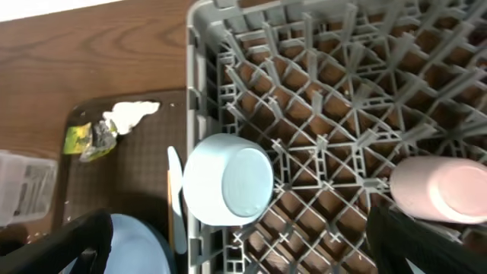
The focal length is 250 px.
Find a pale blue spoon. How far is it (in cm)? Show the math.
Position in the image: (176, 191)
Endpoints: (173, 147), (179, 254)
Size in the image = sqrt((179 - 173)^2 + (254 - 147)^2) = 107 px
True size: about 17.1 cm
Depth = focal length * true size / size in the image = 250 * 17.1 / 107 = 40.0 cm
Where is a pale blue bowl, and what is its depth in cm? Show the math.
Position in the image: (229, 180)
Endpoints: (227, 134), (227, 226)
Size in the image = 226 - 134 = 92 px
True size: about 10.7 cm
Depth = focal length * true size / size in the image = 250 * 10.7 / 92 = 29.1 cm
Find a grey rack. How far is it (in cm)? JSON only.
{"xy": [342, 46], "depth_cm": 36.7}
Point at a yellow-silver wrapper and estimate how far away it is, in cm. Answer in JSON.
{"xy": [90, 137], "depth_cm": 46.5}
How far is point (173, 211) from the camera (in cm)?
39.8
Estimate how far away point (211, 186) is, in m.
0.264
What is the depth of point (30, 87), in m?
0.562
